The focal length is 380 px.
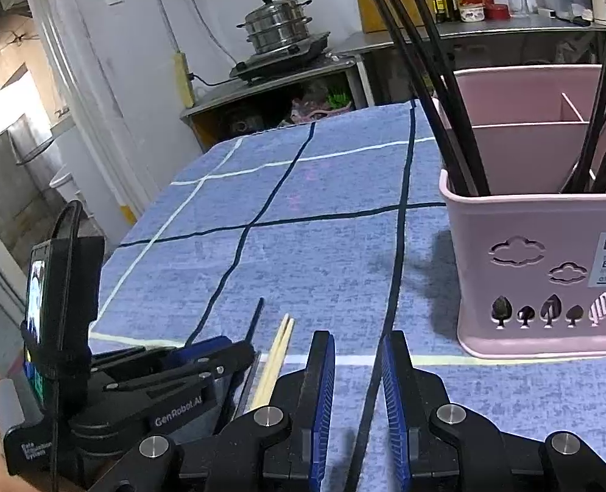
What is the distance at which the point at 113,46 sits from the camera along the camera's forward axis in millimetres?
1086

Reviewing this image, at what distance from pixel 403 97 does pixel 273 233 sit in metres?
1.282

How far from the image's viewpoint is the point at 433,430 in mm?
71

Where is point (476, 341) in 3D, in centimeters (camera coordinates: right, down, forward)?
(9.9, 5.5, 19.5)

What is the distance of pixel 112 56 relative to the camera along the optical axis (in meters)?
1.092

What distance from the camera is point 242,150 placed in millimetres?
622

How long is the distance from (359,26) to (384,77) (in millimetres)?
300

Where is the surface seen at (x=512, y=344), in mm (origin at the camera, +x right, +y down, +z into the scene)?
(116, 56, 182)

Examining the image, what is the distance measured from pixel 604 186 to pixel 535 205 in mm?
34

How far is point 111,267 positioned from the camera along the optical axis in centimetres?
46.1

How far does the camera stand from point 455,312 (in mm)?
226

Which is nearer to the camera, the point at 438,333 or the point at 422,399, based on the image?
the point at 422,399

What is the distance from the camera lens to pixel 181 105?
55.34 inches

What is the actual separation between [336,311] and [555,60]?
1.494 m

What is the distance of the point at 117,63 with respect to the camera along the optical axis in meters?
1.115

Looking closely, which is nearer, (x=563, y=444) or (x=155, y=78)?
(x=563, y=444)

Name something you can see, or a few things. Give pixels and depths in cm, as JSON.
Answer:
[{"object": "pink plastic basket", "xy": [571, 219], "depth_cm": 12.2}]

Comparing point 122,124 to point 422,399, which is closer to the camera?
point 422,399
